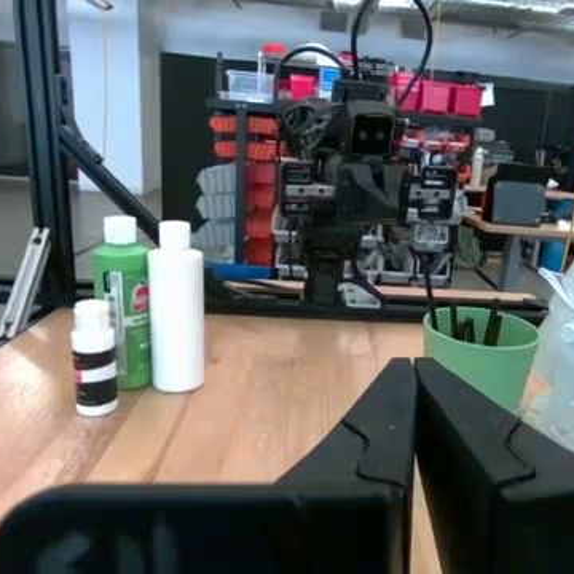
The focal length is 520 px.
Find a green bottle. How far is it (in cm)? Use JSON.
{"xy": [121, 324], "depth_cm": 47.3}
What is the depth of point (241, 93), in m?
2.517
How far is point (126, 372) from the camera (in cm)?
48.4
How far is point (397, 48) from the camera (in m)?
4.750
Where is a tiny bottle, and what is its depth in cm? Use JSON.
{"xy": [94, 359], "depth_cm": 43.4}
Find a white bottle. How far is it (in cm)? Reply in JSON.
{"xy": [179, 306], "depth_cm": 47.6}
